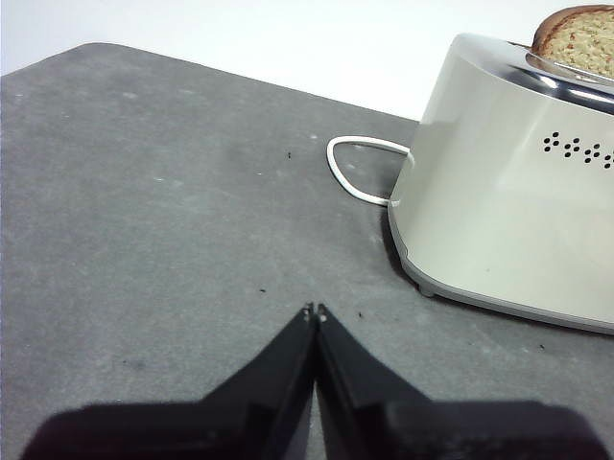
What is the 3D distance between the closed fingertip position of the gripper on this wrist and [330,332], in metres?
0.025

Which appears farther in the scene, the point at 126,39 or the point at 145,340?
the point at 126,39

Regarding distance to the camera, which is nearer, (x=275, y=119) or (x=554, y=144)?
(x=554, y=144)

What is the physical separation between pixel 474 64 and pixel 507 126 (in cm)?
5.0

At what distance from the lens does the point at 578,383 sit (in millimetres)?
311

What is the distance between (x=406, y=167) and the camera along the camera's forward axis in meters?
0.406

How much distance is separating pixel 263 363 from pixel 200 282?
0.228m

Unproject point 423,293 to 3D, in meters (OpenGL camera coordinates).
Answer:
(0.089, -0.051, -0.353)

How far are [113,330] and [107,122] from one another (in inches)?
12.06

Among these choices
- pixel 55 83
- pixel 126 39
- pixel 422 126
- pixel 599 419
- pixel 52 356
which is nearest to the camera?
pixel 52 356

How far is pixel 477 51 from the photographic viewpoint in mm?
298

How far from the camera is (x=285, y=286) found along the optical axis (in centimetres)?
32.7

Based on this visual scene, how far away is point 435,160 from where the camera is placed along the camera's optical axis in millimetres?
324

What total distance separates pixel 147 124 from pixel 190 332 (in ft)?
1.049

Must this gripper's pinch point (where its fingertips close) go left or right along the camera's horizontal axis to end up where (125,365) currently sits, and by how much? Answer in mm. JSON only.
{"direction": "left", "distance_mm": 104}

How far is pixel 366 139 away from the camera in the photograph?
0.610 m

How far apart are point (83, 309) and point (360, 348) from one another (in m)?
0.226

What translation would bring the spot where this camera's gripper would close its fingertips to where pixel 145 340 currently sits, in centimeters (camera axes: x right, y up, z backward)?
(-10.0, -3.8, -12.6)

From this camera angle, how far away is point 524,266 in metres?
0.316

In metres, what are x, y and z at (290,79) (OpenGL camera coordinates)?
(-0.041, 0.265, -0.761)

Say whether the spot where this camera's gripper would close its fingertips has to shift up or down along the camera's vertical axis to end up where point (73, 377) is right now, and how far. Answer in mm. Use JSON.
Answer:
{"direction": "down", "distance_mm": 50}

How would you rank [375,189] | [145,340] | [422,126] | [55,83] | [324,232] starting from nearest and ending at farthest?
[145,340] < [422,126] < [324,232] < [375,189] < [55,83]

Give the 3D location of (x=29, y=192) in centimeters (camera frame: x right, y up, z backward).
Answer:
(-22.8, 3.1, -35.0)

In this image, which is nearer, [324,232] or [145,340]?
[145,340]

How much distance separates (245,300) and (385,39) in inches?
22.72

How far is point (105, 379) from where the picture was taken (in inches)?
9.20

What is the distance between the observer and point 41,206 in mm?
339
